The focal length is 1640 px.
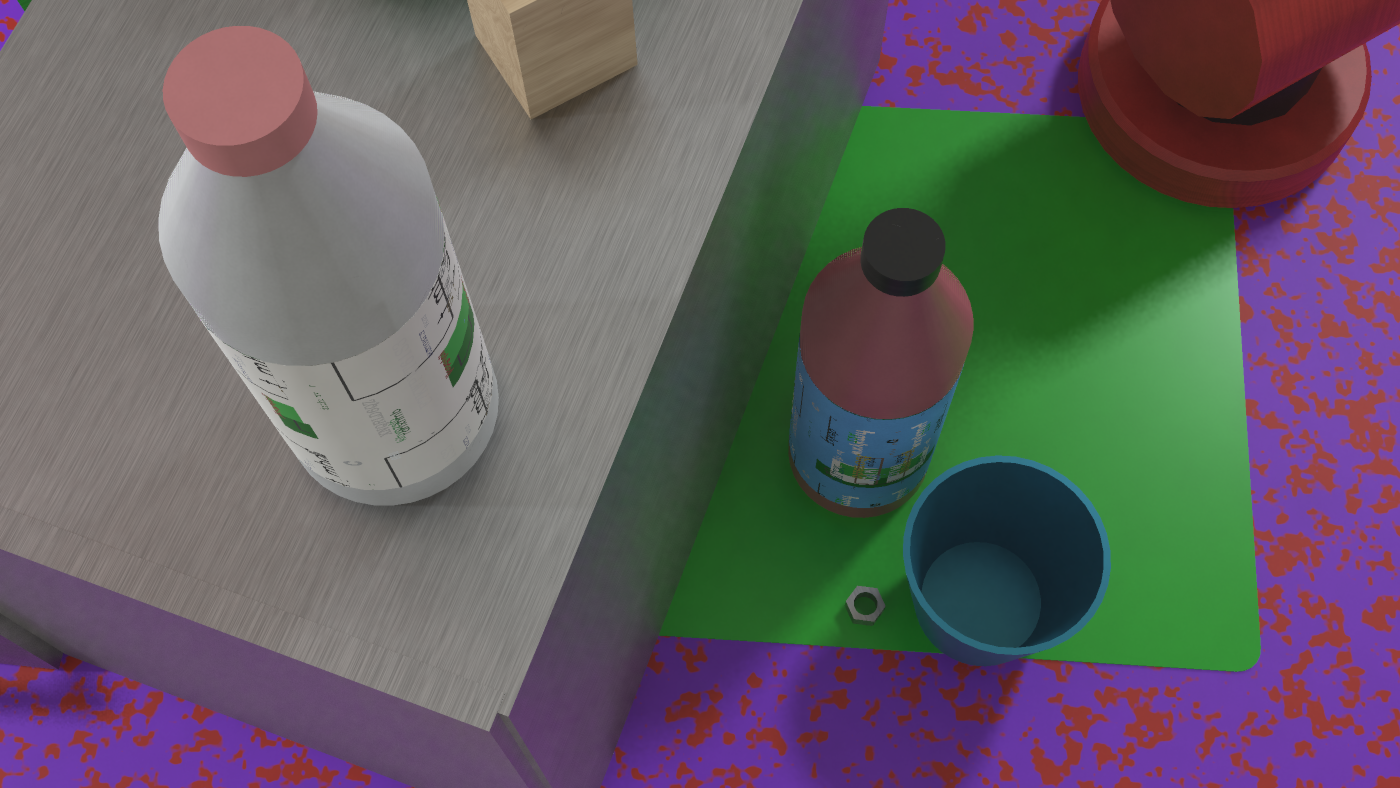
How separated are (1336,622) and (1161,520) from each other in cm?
9.1

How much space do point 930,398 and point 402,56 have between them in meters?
0.245

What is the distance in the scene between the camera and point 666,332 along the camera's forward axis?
1.734 ft

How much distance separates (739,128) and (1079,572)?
0.921ft

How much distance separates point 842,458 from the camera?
2.356 ft

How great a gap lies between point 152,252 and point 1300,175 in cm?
56.1

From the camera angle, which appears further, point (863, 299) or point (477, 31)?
point (863, 299)

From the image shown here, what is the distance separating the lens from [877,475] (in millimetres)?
730

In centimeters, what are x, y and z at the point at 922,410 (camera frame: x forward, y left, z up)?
(66.7, -9.0, -0.7)

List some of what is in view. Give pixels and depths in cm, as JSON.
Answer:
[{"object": "bottle", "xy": [877, 367], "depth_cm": 63.7}]

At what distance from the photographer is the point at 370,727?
1.913 ft

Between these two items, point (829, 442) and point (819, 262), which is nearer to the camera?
point (829, 442)

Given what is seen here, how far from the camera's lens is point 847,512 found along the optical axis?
781 mm

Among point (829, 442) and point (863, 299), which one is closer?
point (863, 299)

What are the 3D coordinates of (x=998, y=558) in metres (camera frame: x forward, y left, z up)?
(0.773, -0.140, -0.077)

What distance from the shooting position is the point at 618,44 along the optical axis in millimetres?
550

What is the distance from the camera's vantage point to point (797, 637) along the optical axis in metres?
0.764

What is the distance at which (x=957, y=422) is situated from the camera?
2.638ft
